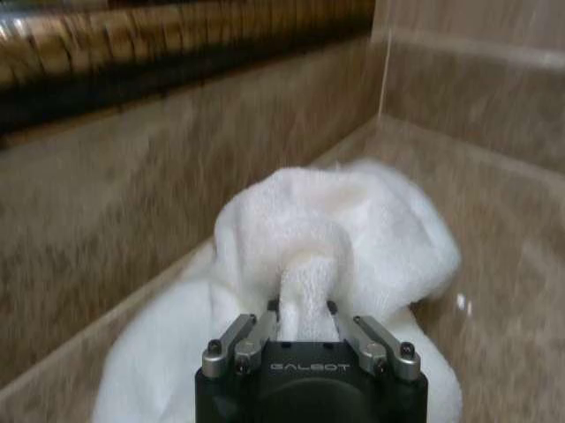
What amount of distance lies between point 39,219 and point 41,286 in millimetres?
41

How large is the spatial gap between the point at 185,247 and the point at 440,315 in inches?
10.09

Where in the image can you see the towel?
[353, 229]

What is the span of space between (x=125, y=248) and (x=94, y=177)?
52 millimetres

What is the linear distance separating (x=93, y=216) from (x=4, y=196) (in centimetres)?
5.4

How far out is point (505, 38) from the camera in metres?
0.433

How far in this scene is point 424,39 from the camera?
1.636 ft

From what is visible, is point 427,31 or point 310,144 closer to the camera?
point 310,144

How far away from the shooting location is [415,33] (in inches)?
19.94

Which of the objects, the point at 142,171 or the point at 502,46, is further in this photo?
the point at 502,46

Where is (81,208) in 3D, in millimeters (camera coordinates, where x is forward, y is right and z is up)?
(224, -161, 4)

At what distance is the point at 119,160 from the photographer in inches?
9.28

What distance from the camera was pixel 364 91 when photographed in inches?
19.62

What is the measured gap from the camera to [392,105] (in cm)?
55.3

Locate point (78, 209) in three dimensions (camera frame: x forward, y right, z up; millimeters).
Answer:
(222, -162, 4)

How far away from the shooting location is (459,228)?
372 millimetres

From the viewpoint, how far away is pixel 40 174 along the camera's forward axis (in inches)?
7.84

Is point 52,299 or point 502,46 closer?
point 52,299
